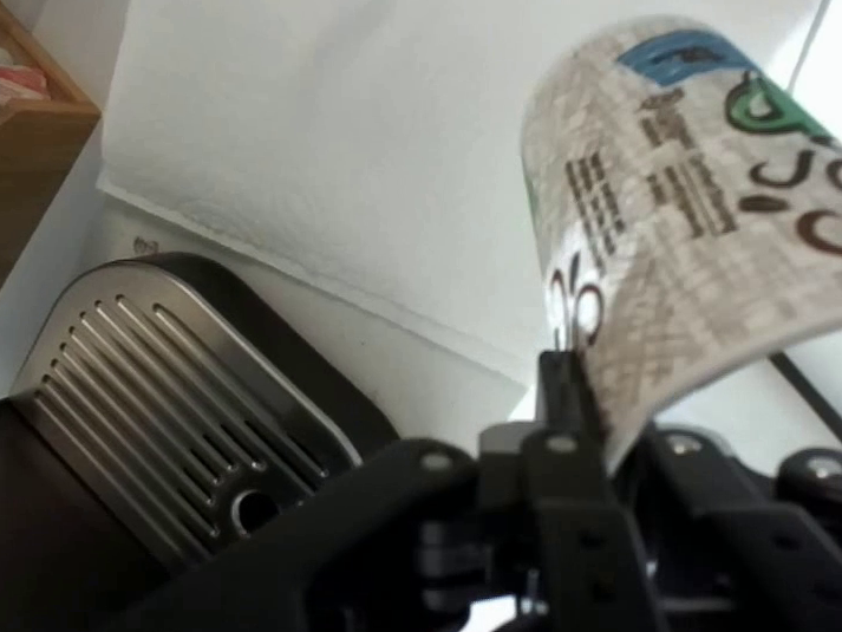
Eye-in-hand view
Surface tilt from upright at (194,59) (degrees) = 89
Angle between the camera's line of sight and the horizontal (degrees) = 64
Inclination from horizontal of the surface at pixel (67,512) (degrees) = 86
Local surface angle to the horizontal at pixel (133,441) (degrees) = 1
